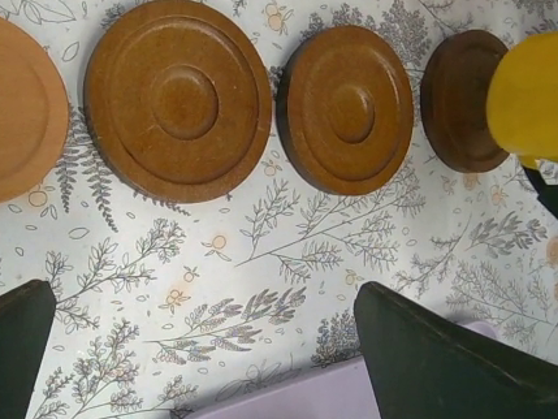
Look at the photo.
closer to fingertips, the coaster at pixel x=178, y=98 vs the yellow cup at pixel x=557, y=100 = The coaster.
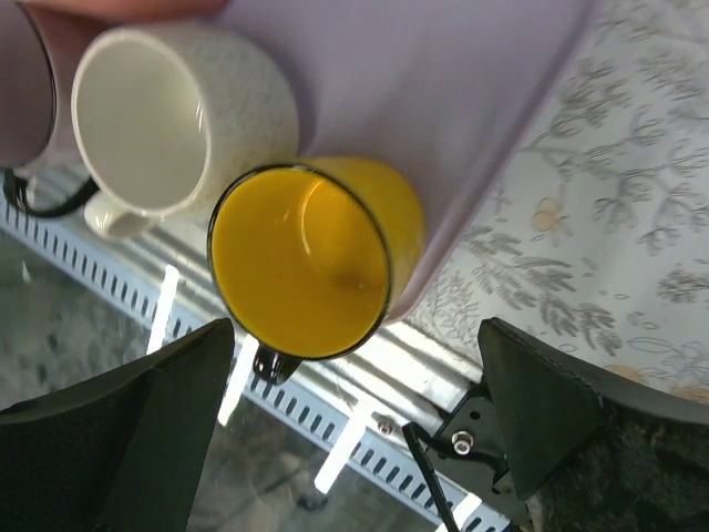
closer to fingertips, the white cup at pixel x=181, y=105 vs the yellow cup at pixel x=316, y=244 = The yellow cup.
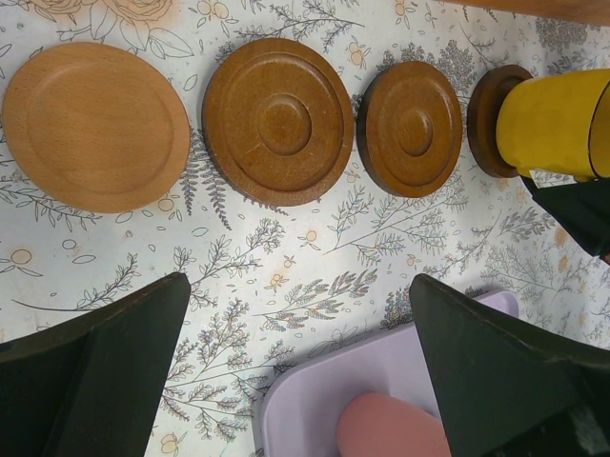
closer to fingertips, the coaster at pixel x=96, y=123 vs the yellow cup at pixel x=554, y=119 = The coaster.
